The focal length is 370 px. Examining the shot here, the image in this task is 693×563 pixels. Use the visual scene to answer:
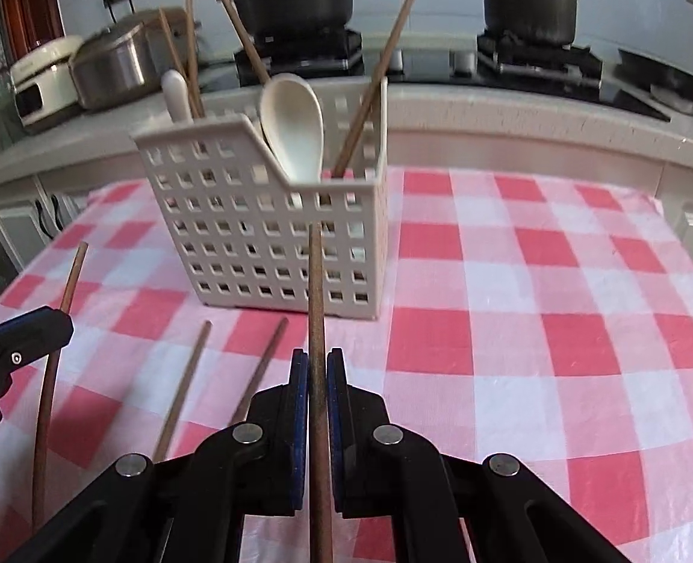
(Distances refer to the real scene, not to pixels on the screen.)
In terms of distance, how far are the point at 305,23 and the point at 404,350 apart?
0.590 meters

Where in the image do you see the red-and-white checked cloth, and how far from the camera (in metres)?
(555, 326), 0.242 metres

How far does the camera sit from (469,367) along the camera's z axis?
0.226 m

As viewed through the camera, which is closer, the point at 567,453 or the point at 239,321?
the point at 567,453

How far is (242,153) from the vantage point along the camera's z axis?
0.188 meters

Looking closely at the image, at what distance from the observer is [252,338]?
257 mm

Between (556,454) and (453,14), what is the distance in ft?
3.226

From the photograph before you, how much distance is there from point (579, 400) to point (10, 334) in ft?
1.013

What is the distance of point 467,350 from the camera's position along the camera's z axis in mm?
236

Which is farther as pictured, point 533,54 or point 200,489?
point 533,54

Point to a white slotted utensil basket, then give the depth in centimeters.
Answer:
(254, 235), 22.6 centimeters

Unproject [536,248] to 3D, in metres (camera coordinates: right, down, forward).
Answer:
(0.177, -0.029, 0.313)

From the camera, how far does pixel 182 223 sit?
0.766 ft

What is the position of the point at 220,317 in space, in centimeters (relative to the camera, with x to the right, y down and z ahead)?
(-9.7, 2.8, 27.4)

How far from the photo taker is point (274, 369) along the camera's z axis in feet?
0.774

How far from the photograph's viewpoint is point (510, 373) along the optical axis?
218 millimetres

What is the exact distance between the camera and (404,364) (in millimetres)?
232

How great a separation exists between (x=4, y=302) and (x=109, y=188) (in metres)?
0.282

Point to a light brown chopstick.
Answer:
(48, 383)

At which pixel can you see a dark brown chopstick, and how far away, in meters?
[315, 283], 0.153 meters

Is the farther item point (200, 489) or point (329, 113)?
point (329, 113)
